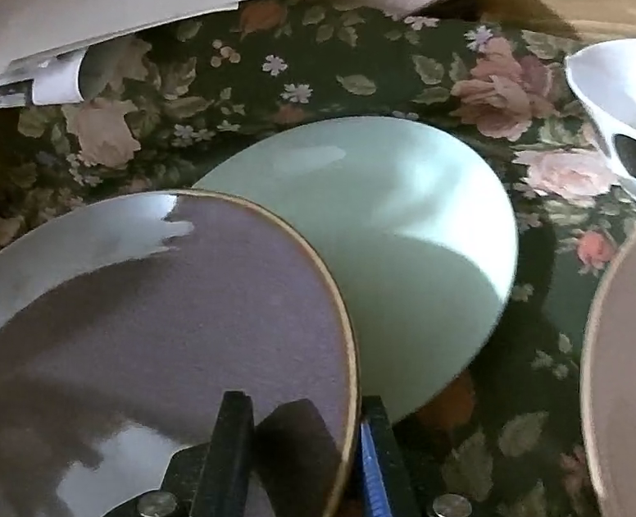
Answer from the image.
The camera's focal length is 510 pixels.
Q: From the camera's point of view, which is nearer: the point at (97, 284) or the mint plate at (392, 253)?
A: The point at (97, 284).
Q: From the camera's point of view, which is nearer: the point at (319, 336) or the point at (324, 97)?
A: The point at (319, 336).
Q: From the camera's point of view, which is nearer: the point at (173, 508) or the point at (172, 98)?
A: The point at (173, 508).
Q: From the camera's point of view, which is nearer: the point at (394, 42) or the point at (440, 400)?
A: The point at (440, 400).
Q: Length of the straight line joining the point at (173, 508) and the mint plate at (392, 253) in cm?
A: Looks like 16.8 centimeters.
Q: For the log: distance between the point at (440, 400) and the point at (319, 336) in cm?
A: Around 7.1 centimeters, point to point.
